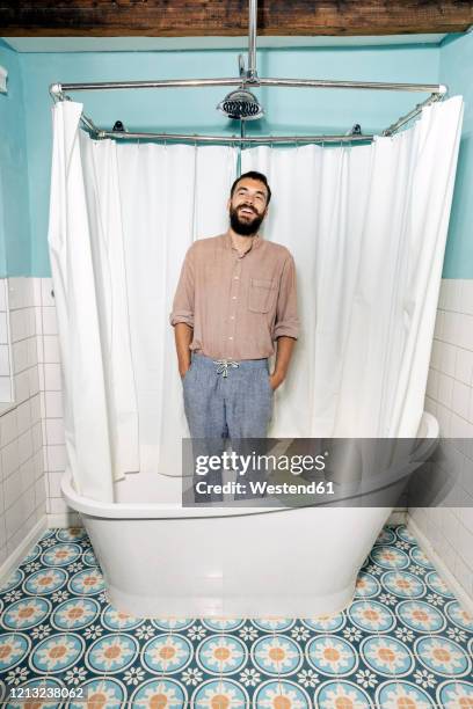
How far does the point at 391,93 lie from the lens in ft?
6.77

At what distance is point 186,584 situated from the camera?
5.45ft

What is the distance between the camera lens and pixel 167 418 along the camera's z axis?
6.98 ft

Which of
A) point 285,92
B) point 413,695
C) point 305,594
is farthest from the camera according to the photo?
point 285,92

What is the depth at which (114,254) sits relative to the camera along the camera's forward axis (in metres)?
2.00

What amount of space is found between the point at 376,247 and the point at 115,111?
131 cm

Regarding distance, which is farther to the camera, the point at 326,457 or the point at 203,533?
the point at 326,457

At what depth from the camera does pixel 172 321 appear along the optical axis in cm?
192

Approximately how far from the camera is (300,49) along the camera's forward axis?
202cm

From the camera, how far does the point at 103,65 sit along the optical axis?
6.68ft

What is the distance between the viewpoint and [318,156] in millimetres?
1981

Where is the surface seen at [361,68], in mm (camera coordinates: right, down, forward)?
(554, -1270, 2047)

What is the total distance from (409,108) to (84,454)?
2.03 m

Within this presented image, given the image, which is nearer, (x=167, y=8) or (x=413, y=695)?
(x=413, y=695)

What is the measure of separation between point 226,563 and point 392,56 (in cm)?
222

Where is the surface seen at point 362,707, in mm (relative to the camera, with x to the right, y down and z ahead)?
(381, 1070, 1396)

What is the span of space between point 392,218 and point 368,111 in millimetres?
545

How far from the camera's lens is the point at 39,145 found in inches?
81.6

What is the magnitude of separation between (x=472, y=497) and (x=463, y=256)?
3.18 feet

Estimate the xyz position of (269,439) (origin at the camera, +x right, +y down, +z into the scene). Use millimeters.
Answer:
(153, 395, 2137)

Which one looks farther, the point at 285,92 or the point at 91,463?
the point at 285,92

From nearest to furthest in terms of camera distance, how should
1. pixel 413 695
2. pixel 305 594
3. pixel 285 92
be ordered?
pixel 413 695 < pixel 305 594 < pixel 285 92

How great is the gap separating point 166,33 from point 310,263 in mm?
1081
